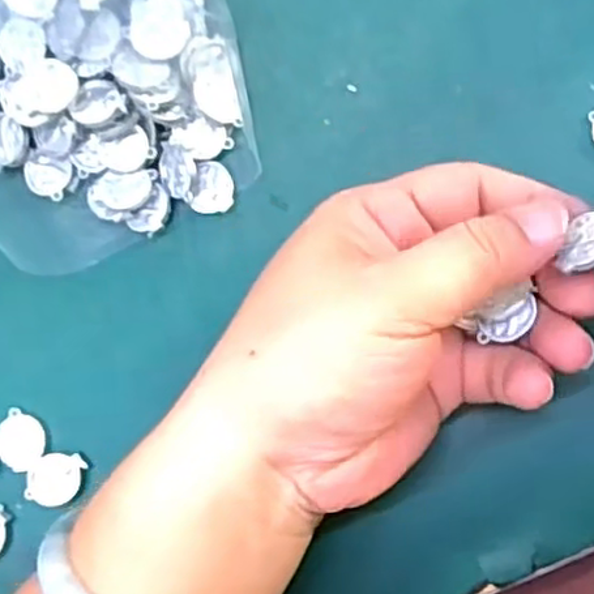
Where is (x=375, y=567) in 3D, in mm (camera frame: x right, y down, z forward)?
(26, 87, 261)

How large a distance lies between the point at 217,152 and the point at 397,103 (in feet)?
0.208

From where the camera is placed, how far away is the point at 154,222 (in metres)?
0.296

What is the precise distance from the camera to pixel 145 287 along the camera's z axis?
29.7cm

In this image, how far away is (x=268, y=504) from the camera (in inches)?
8.45

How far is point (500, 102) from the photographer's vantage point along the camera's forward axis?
27.6 centimetres

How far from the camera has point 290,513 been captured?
219mm

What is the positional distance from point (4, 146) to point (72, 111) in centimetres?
3.1

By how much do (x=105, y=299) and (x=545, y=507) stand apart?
0.163 m

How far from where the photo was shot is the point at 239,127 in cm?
29.3

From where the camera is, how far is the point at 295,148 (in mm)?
289

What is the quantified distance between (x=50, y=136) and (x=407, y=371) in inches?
6.42

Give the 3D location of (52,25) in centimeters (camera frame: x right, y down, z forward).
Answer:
(-7.6, -8.7, 29.2)

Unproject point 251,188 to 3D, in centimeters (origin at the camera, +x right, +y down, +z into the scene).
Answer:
(-1.4, -3.6, 29.1)

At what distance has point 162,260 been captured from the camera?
0.973ft

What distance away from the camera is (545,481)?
25.0 centimetres
